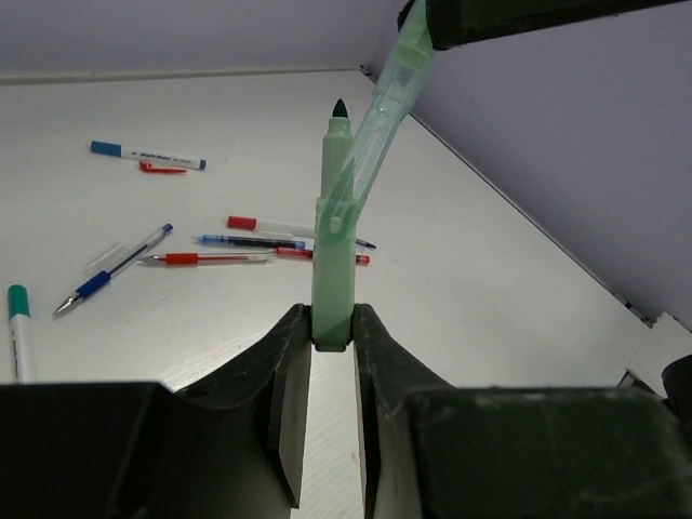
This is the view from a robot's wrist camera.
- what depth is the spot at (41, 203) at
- 400 mm.
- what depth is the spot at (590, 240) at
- 697 mm.
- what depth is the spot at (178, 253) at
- 410 mm.
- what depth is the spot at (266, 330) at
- 397 mm.
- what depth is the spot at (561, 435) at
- 31 mm.
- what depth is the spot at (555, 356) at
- 510 mm.
